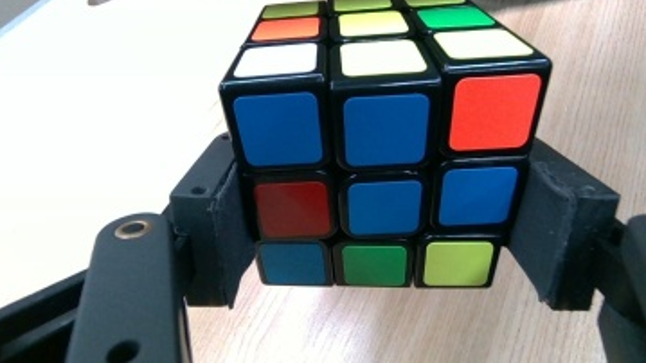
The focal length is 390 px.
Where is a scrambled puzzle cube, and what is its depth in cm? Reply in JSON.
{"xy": [384, 155], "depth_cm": 7.7}
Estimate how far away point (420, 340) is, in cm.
14.7
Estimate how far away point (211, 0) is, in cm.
35.1
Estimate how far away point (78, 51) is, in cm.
35.7
